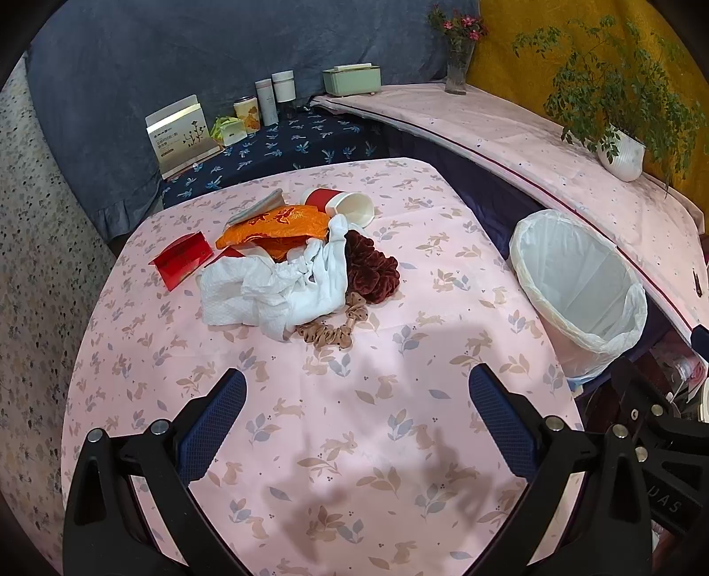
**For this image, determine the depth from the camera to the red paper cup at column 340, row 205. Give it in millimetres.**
316 mm, roughly.

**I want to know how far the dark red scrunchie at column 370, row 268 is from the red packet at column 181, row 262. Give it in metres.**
~0.276 m

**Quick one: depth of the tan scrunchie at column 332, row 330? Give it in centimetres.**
Looks like 25.3 cm.

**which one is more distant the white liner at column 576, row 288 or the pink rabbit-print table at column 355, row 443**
The more distant is the white liner.

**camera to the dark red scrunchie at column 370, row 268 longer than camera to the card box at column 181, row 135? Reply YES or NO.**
NO

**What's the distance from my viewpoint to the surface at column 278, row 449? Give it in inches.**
7.8 in.

